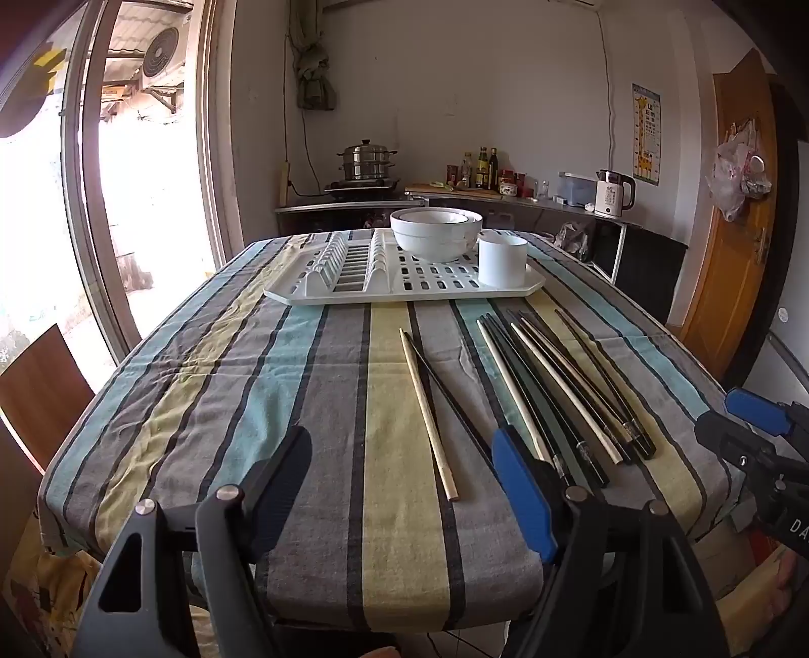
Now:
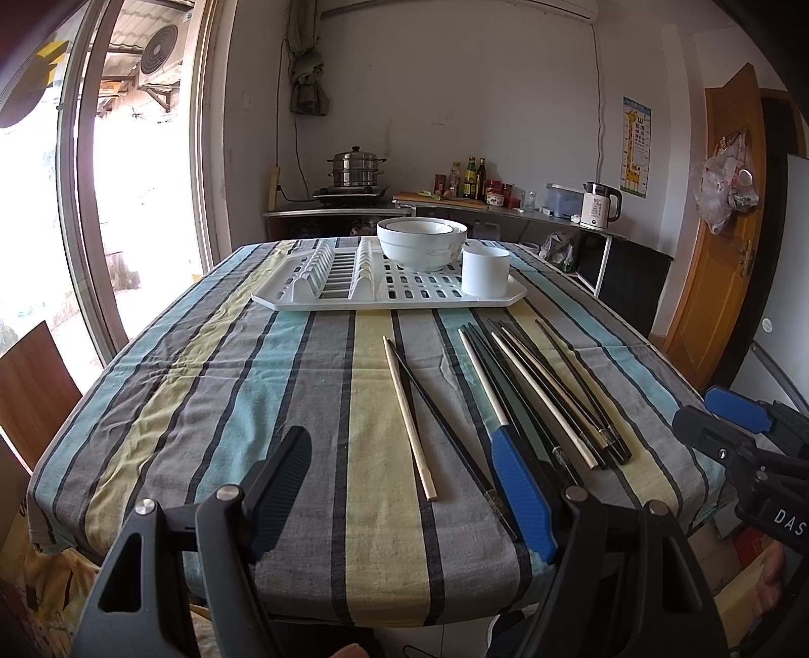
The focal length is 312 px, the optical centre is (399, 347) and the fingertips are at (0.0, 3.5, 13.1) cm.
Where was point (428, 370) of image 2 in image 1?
[446, 363]
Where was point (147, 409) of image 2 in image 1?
[158, 409]
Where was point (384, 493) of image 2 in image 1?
[402, 494]
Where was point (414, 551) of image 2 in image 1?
[433, 555]
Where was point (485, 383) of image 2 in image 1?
[506, 376]
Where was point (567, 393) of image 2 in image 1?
[590, 385]
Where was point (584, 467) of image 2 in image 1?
[609, 462]
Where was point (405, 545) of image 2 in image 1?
[423, 549]
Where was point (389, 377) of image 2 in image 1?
[407, 372]
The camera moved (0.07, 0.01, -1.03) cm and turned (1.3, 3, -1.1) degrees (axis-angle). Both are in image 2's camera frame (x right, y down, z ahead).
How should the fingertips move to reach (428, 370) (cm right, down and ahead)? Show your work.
Match in image 1: (446, 363)
Lens distortion: small
Without the rotation = (446, 363) rotated by (-1.3, -3, 1.1) degrees = (429, 371)
Disparity in x = 429 - 428 = 1 px, too small to triangulate
Estimated depth ≈ 29.3 cm
Right of the camera = (x - centre x) × depth / focal length = (428 - 399) × 29.3 / 312 = 2.7 cm
Down from the camera = (y - centre y) × depth / focal length = (370 - 347) × 29.3 / 312 = 2.2 cm
Offset = (right, down, depth) - fingertips = (2.7, 2.2, 29.3) - (0.0, 3.5, 13.1) = (2.7, -1.3, 16.2) cm
Between the fingers? no
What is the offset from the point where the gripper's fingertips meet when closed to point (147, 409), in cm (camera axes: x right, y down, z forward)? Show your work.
Match in image 1: (158, 409)
Lens distortion: too large to triangulate
Estimated depth ≈ 21.7 cm
Right of the camera ≈ -23.6 cm
Down from the camera ≈ 5.8 cm
Offset = (right, down, depth) - fingertips = (-23.6, 5.8, 21.7) - (0.0, 3.5, 13.1) = (-23.6, 2.3, 8.6) cm
Between the fingers? no
